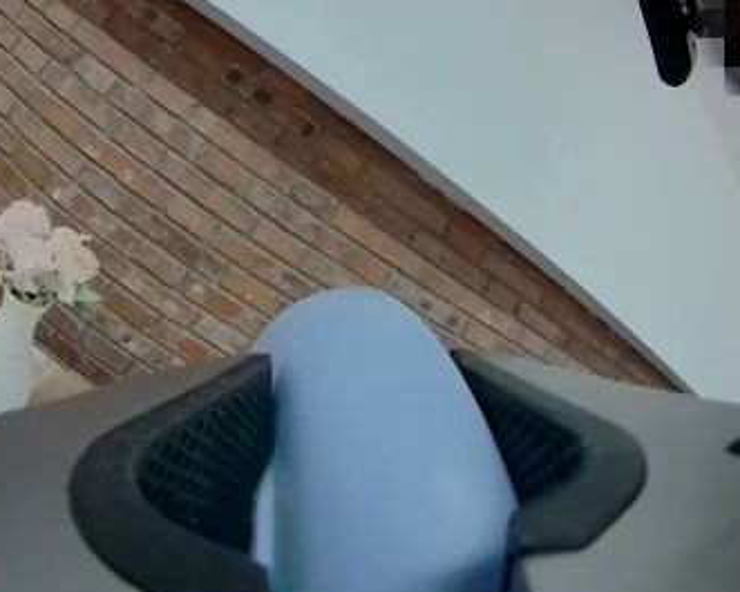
Between point <305, 139> and point <385, 119>, the greater distance from the camera belongs to point <305, 139>.
Between point <307, 436> and point <280, 271>, the greater distance from the camera belongs to point <280, 271>.
The z-distance from the camera to point <258, 220> is 70.6 centimetres.
By my estimate, point <77, 97> is 52.1 centimetres from the camera.
